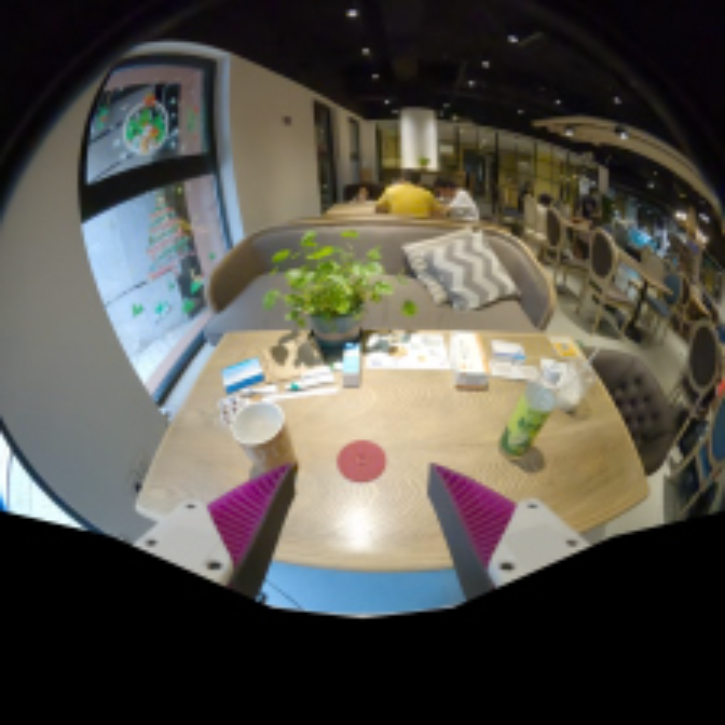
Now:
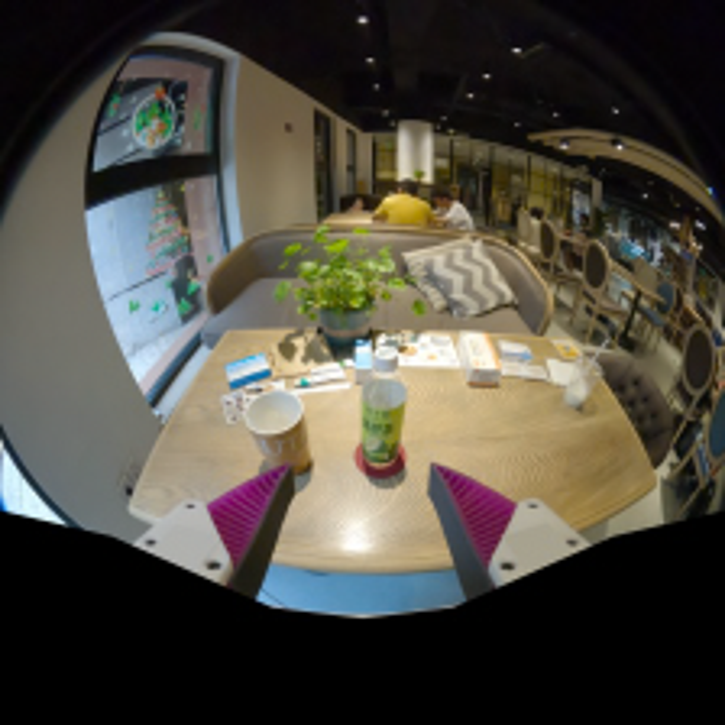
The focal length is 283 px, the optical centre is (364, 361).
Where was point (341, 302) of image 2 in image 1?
[328, 308]
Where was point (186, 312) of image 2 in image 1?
[191, 308]
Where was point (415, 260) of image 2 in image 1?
[415, 253]
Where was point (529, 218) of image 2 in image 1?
[535, 205]
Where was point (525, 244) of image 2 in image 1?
[532, 231]
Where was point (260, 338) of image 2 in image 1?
[256, 340]
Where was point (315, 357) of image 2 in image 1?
[306, 360]
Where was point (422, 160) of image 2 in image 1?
[426, 147]
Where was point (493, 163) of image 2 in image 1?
[499, 149]
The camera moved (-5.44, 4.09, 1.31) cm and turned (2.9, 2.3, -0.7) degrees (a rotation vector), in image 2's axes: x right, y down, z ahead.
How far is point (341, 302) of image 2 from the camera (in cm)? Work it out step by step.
Match in image 1: (328, 308)
Lens distortion: small
Without the rotation = (328, 308) rotated by (-2.9, -2.3, 0.7) degrees = (317, 322)
Disparity in x = 317 - 341 = -24 px
Pixels from centre = 317 - 364 = -47 px
Depth = (focal length × move right - pixels from centre × move ahead) / disparity = (283 × (-5.44) - (-47) × 1.31) / (-24) = (-1539.52 - (-61.57)) / (-24) = -1477.95 / (-24) = 61.6 cm
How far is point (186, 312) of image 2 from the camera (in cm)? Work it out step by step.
Match in image 1: (191, 308)
Lens distortion: too large to triangulate
Estimated depth ≈ 136.6 cm
